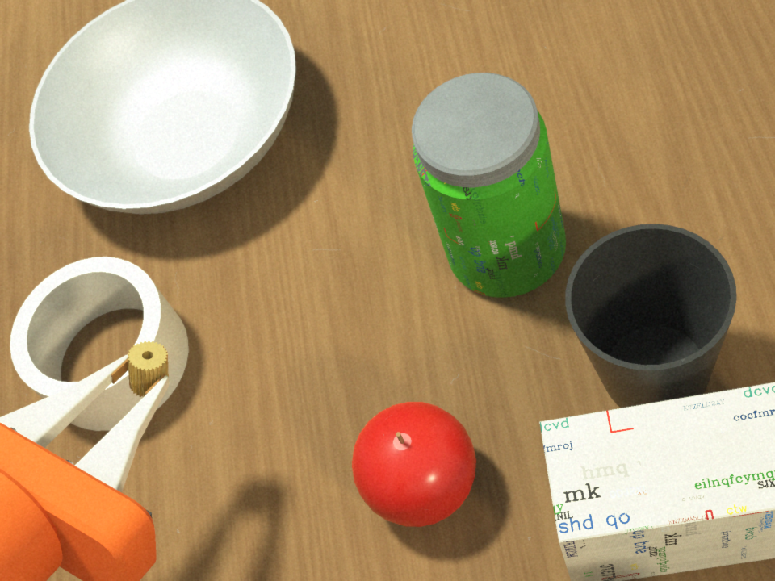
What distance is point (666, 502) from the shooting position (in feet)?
1.956

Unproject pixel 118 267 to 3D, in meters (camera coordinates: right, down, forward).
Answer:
(-0.167, -0.014, 0.774)

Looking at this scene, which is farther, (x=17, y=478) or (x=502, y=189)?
(x=502, y=189)

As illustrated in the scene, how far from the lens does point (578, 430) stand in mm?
624

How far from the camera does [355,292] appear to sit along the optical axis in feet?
2.573

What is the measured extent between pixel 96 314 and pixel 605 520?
378 millimetres

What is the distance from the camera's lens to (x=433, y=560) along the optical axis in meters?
0.687

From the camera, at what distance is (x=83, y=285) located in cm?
78.7

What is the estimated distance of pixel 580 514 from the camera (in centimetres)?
60.2

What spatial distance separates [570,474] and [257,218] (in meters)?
0.311

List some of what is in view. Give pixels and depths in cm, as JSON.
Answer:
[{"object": "gear", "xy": [146, 365], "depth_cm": 64.5}, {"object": "jar", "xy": [490, 183], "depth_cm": 65.5}]

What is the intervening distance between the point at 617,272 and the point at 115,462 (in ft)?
0.933

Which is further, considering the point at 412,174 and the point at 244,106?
the point at 244,106

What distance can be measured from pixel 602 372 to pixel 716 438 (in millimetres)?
75

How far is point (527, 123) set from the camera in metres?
0.654

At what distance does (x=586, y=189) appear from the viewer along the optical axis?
2.575 ft

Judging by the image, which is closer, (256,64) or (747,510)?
(747,510)

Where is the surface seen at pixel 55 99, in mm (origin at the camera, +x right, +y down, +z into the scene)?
(-231, -133, 869)
